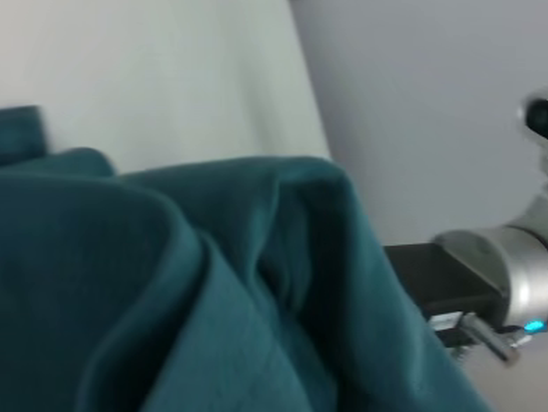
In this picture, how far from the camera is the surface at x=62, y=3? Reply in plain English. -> Somewhere near 46.0 centimeters.
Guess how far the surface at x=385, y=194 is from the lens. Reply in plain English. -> It's roughly 81.4 centimeters from the lens.
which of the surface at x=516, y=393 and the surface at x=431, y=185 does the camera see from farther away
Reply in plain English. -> The surface at x=516, y=393 is further.
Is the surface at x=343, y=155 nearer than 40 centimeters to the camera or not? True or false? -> false
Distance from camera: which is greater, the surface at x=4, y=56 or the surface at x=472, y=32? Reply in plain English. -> The surface at x=472, y=32 lies farther out.
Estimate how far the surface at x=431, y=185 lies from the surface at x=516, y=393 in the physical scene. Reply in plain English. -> Roughly 216.2 centimeters in a straight line.
